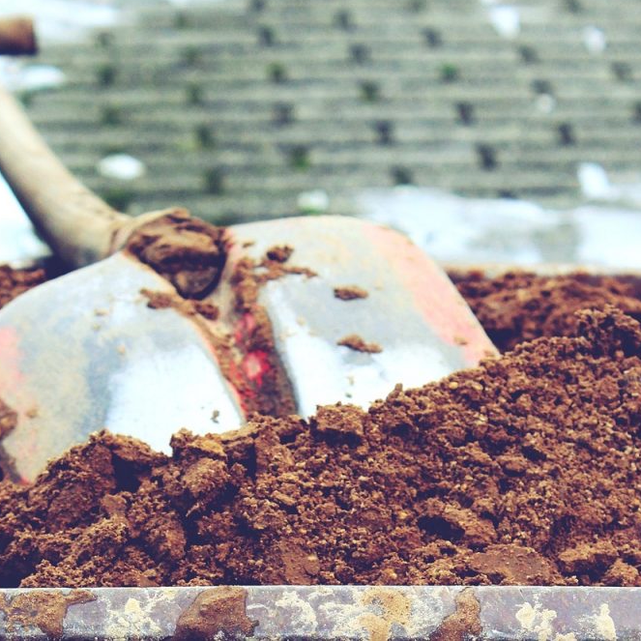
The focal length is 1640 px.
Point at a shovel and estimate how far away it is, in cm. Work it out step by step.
Location: (191, 307)
Endpoints: (21, 296), (496, 351)
Span in the image = √((496 - 21)² + (351 - 296)²) = 478 px
True span ≈ 30.0 cm
Distance from the camera = focal length × true span / span in the image = 1640 × 30.0 / 478 = 102.9 cm
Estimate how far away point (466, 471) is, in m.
0.832
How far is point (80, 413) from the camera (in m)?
0.967
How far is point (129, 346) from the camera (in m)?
0.999
